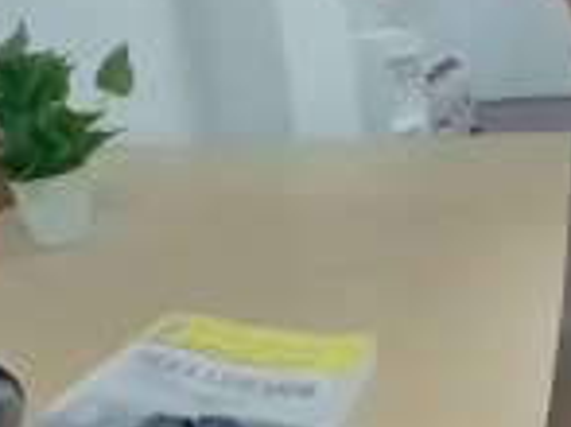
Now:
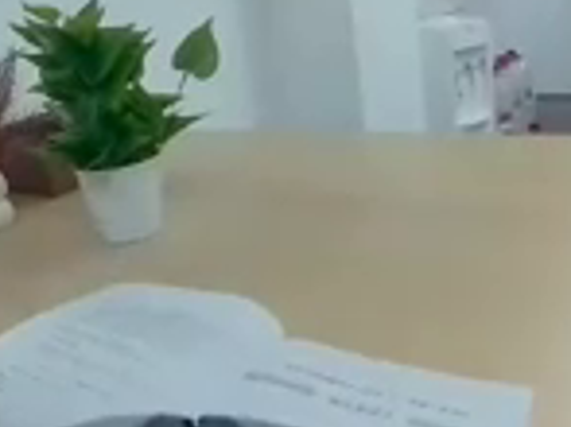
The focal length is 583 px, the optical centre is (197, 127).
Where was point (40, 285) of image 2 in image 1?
out of view
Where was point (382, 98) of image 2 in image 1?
[314, 109]
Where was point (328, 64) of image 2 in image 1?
[260, 78]
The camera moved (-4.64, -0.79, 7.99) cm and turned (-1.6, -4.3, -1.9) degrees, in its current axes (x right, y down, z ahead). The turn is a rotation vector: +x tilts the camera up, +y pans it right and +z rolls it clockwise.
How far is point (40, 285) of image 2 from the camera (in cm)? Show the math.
In image 1: out of view, so can't triangulate
Depth by eye: about 60.9 cm
